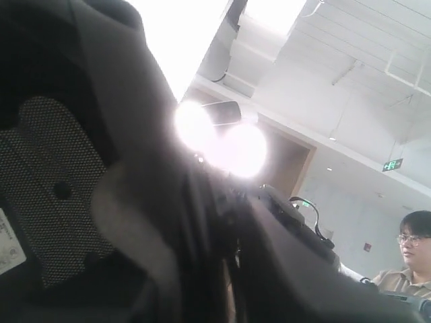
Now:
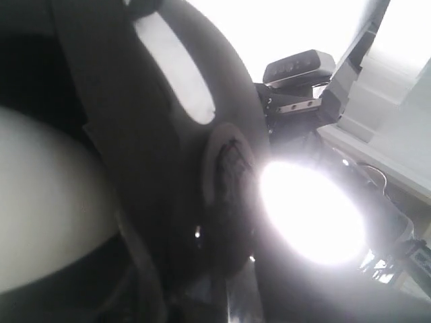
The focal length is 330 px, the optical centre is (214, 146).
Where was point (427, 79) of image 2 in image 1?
[296, 34]
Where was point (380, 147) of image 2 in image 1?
[262, 101]
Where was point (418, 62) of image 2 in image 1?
[288, 20]
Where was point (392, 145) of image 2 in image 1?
[271, 97]
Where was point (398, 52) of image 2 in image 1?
[270, 10]
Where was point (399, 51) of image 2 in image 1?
[271, 9]
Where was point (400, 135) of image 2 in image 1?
[277, 88]
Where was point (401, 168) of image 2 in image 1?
[280, 118]
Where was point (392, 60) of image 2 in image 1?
[265, 18]
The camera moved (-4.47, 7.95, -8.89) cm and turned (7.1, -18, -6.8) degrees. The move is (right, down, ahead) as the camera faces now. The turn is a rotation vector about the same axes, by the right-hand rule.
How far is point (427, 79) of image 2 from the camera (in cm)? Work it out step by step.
Same point in image 1: (296, 34)
Lens distortion: small
With the camera's turn undone = (296, 34) rotated by (-7.1, 18, 6.8) degrees = (427, 83)
Disparity in y = 83 - 79 = 4 px, too small to triangulate
Depth: about 419.8 cm
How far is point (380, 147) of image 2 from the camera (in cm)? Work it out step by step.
Same point in image 1: (262, 101)
Lens distortion: small
With the camera's turn undone = (262, 101) rotated by (-7.1, 18, 6.8) degrees = (379, 153)
Disparity in y = 153 - 147 = 6 px, too small to triangulate
Depth: about 475.9 cm
